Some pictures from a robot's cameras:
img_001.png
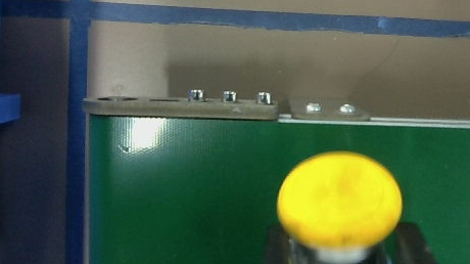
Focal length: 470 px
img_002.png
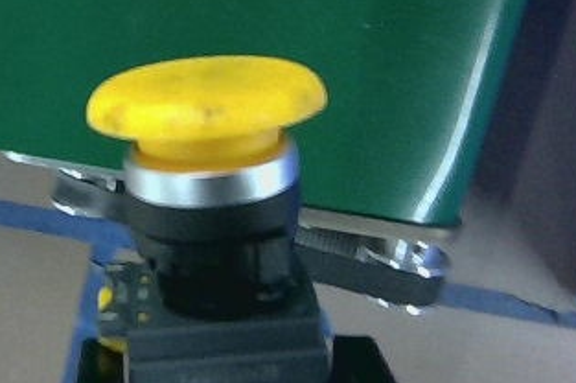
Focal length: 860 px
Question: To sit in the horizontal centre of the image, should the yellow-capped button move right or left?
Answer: right

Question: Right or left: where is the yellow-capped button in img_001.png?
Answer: right

